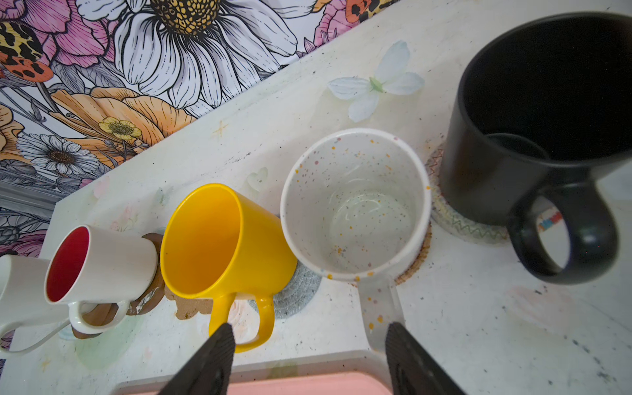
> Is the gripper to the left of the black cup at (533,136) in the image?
Yes.
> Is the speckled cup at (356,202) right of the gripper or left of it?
Right.
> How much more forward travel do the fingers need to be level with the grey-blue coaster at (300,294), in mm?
~103mm.
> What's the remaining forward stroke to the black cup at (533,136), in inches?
~4.4in.
